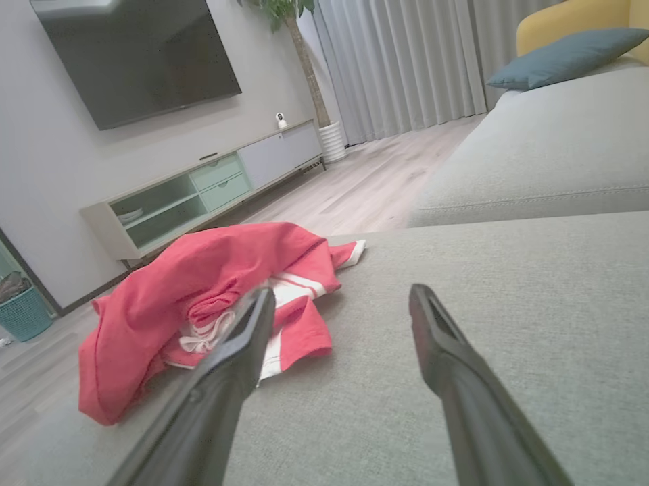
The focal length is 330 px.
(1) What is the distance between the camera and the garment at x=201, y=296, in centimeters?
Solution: Close to 33.8 cm.
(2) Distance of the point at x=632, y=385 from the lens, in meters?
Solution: About 0.157 m.
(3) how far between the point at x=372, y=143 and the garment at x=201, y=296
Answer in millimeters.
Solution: Roughly 3865 mm in a straight line.
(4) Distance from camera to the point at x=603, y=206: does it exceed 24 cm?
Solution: yes
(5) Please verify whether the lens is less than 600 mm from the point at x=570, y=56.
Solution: no
